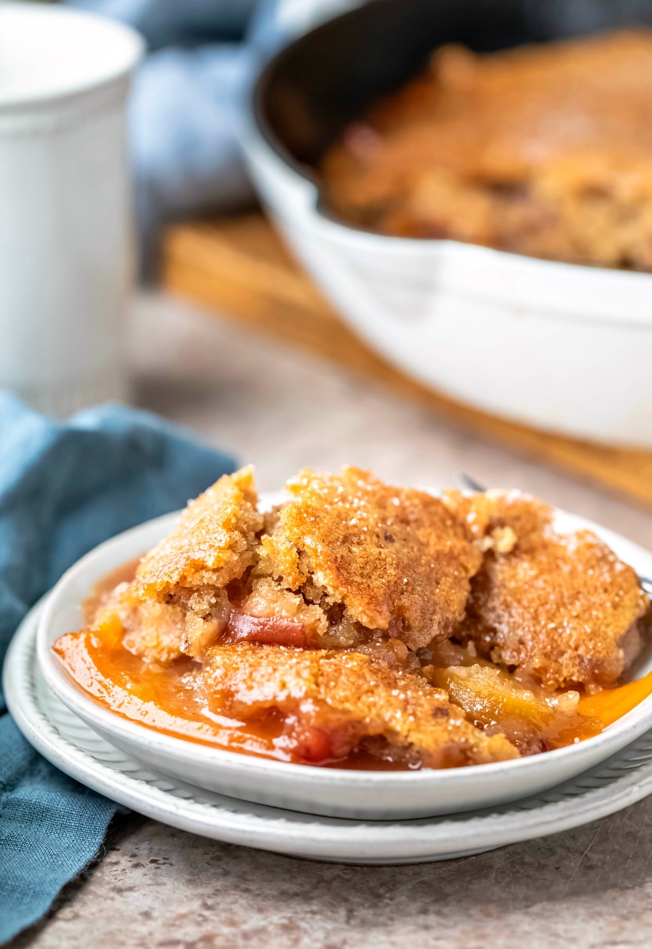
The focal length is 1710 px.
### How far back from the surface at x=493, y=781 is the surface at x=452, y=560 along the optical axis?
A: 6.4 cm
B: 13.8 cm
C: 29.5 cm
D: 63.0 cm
A

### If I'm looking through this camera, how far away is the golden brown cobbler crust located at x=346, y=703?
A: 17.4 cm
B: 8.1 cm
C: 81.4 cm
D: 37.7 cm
D

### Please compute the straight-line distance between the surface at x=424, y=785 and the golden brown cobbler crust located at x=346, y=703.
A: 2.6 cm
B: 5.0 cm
A

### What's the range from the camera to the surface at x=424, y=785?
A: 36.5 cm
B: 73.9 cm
A

